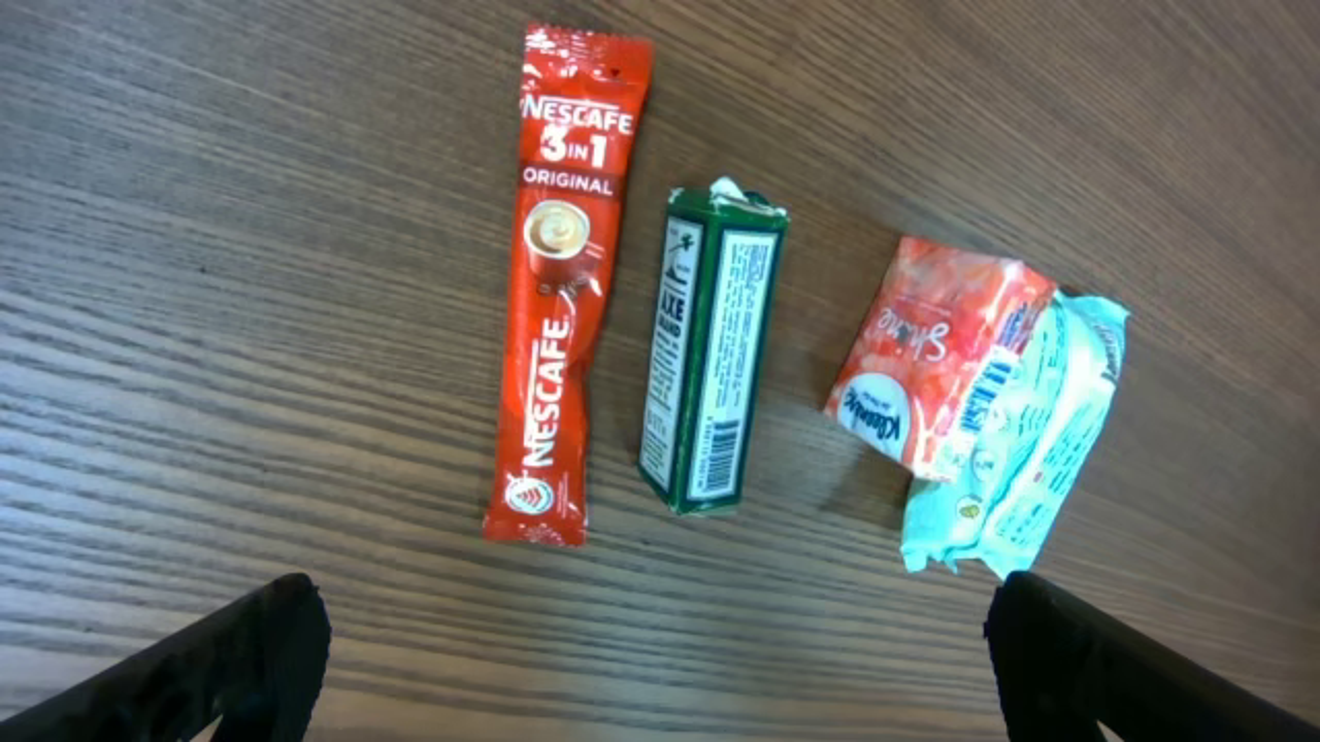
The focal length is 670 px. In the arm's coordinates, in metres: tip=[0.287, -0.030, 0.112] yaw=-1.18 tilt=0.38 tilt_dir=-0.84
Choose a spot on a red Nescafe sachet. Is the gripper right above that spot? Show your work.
Red Nescafe sachet: pixel (562, 310)
Spot straight below the gripper: (520, 366)
Error right in the picture ≈ 0.012 m
Error up in the picture ≈ 0.017 m
Picture right, in the arm's axes = (cos(yaw), sin(yaw)) = (cos(-1.18), sin(-1.18)) = (0.381, -0.925)
Picture up, in the arm's axes = (-sin(yaw), cos(yaw)) = (0.925, 0.381)
Move = error right × picture right + error up × picture up = 0.012 × (0.381, -0.925) + 0.017 × (0.925, 0.381) = (0.020, -0.005) m
New position = tip + move = (0.287, -0.030) + (0.020, -0.005) = (0.307, -0.035) m
Distance to move = √(0.020² + (-0.005)²) = 0.021 m
Lined up (within 0.02 m)? 0.021 ≥ 0.02, so no
